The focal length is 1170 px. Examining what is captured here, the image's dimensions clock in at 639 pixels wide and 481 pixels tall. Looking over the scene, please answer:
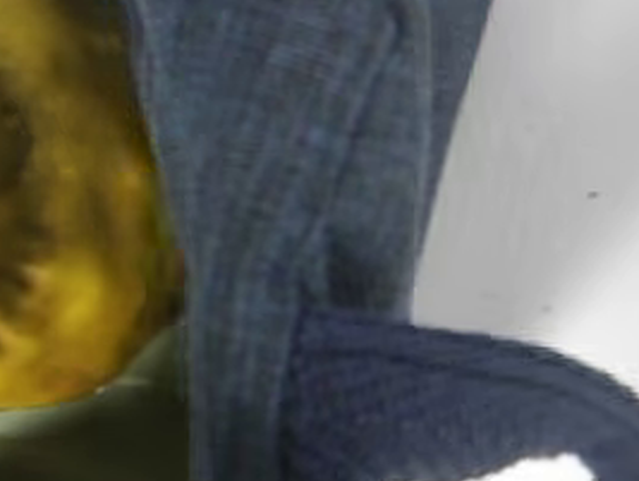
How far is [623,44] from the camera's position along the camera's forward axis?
27.0 cm

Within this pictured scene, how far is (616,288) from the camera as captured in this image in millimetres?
268

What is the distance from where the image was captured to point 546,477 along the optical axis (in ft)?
0.871

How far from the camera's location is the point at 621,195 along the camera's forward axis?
26.9 centimetres

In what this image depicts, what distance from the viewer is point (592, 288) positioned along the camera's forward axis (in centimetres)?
26.9

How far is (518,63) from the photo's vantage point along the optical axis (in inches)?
10.74
